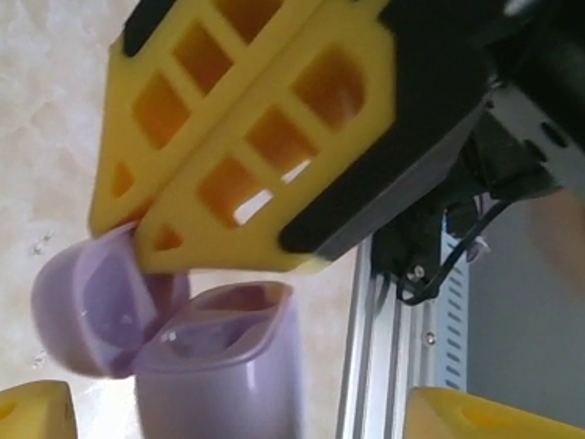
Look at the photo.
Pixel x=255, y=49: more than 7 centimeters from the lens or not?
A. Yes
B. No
A
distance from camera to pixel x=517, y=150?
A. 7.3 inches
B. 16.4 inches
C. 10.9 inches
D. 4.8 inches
B
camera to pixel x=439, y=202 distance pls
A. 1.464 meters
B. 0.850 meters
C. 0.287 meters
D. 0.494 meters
D
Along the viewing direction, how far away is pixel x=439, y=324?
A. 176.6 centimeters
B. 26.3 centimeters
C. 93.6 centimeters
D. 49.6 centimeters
D
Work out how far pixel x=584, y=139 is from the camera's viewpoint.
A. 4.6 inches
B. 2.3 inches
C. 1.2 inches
A
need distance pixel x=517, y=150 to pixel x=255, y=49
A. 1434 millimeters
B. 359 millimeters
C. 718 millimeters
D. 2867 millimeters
B
